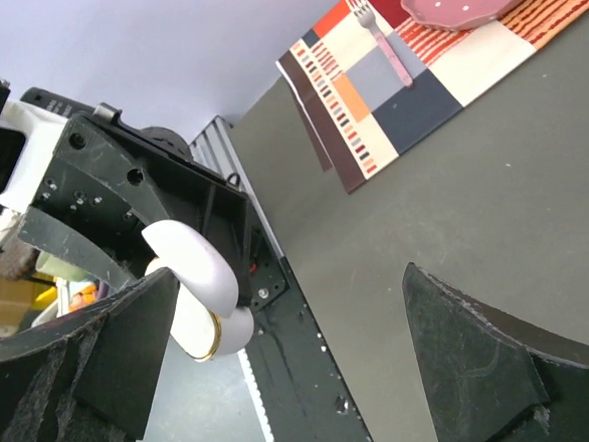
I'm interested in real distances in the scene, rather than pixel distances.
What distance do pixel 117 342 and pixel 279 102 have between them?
24.43 inches

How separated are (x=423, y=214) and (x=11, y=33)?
60.0cm

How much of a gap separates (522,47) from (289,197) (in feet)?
1.130

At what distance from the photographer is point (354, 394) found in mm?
435

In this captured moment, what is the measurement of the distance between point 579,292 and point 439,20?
0.373 metres

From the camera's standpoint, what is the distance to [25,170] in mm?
209

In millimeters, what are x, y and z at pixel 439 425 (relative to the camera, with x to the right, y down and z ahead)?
(42, 59, 112)

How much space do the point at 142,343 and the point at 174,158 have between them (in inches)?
5.04

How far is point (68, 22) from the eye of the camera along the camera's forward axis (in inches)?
21.86

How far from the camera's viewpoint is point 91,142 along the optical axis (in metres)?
0.187

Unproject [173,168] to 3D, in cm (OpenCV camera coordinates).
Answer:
(-6.4, -2.8, 20.9)

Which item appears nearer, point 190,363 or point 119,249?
point 119,249

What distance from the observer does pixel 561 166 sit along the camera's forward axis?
14.88 inches

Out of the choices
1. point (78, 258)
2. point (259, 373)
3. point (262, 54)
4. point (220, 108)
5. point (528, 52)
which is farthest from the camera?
point (220, 108)

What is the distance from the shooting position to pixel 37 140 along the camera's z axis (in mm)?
208

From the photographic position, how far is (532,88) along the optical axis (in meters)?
0.419

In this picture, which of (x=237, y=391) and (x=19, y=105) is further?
(x=237, y=391)

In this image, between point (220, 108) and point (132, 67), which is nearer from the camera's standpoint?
point (132, 67)

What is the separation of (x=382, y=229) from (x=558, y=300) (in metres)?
0.195

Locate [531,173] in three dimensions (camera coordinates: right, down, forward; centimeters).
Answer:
(24.1, -4.9, 39.3)

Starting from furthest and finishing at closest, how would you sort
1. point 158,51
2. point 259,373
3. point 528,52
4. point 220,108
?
point 220,108 → point 158,51 → point 259,373 → point 528,52

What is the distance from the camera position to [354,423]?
42.3 centimetres

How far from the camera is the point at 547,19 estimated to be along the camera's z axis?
16.64 inches
